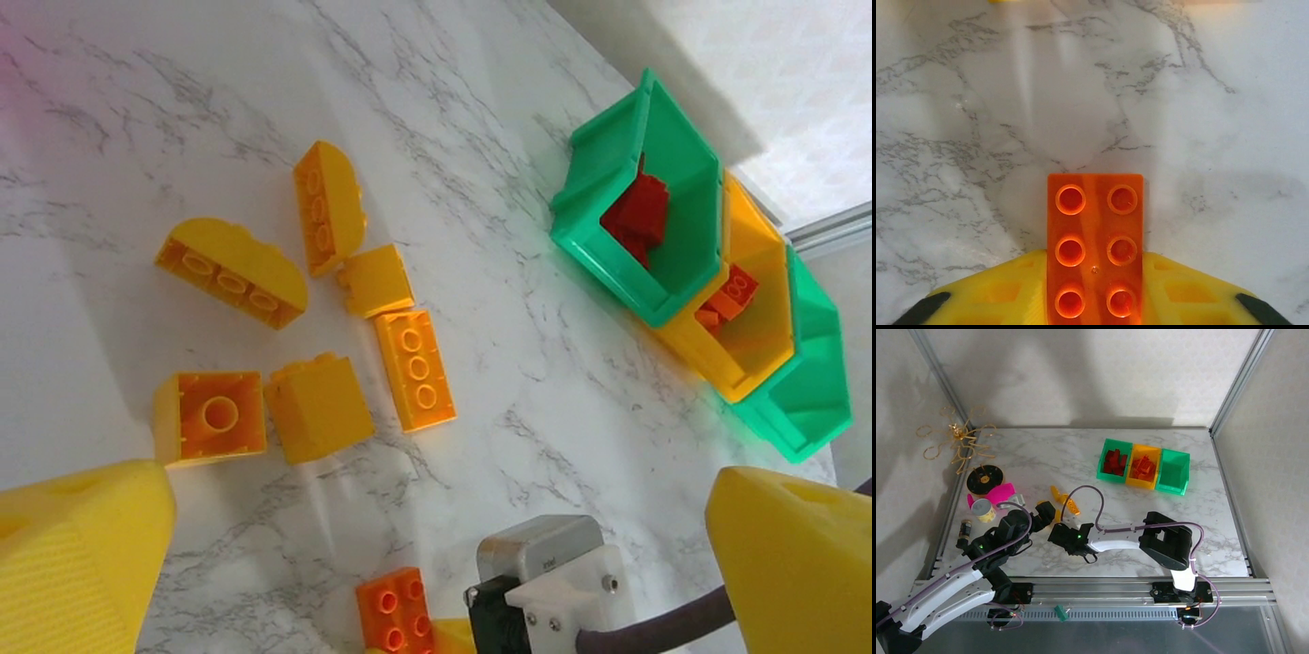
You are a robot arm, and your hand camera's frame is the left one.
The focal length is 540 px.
How far should you strafe to line up with the orange brick seen at (396, 613)?
0.020 m to the left
Along the gripper's axis, how far is the orange brick seen at (396, 613) ahead of the jaws?
[1] 0.081 m
[2] 0.131 m
[3] 0.213 m
[4] 0.344 m
1
